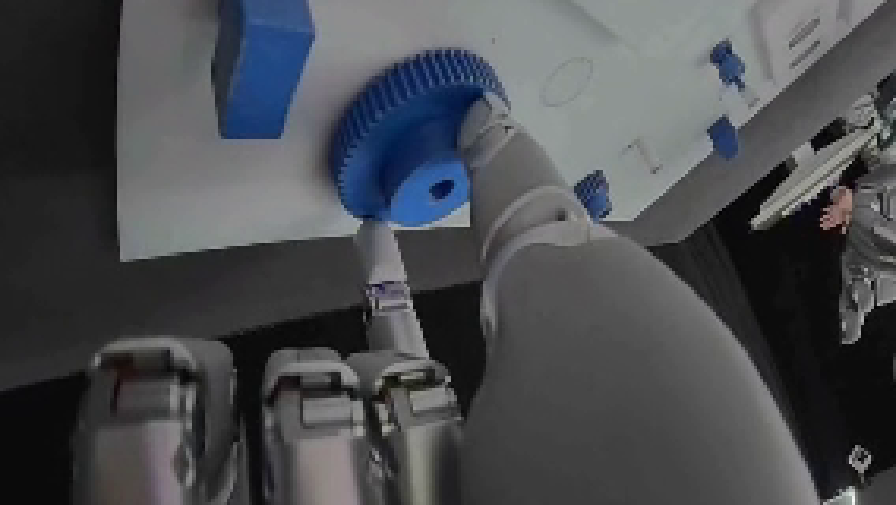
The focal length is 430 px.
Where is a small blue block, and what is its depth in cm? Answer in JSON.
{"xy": [263, 33], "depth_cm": 5.4}
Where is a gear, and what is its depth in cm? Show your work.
Position in the image: (411, 137)
Endpoints: (379, 219), (447, 49)
Apparent span = sqrt((447 - 379)^2 + (219 - 49)^2) = 183 px
True span ≈ 4.9 cm
Depth = focal length * true span / apparent span = 430 * 4.9 / 183 = 11.5 cm
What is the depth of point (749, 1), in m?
0.153
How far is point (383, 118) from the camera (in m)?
0.104
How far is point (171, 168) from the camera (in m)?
0.094
